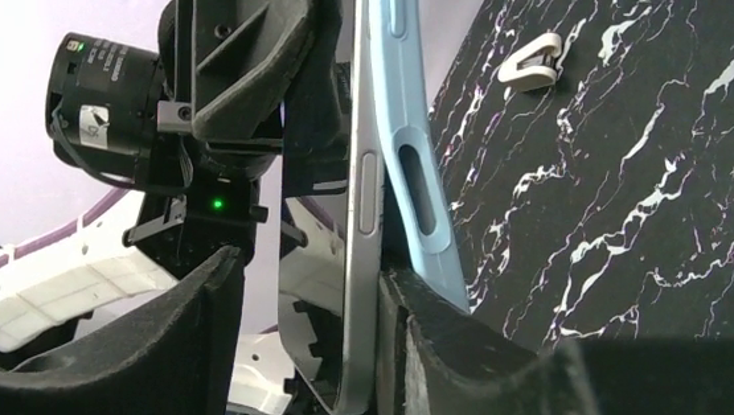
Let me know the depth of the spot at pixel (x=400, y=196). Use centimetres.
About 11.9 cm.
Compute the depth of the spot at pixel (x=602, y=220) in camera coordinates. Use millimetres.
Looks like 464 mm.
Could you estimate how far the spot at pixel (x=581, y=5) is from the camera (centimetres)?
The depth is 56.4 cm.
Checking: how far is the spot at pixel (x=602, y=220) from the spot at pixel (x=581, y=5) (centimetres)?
23.0 cm
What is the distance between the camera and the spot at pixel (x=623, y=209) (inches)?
17.6 in or so.
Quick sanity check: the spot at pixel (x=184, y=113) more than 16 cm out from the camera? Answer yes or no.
Yes.
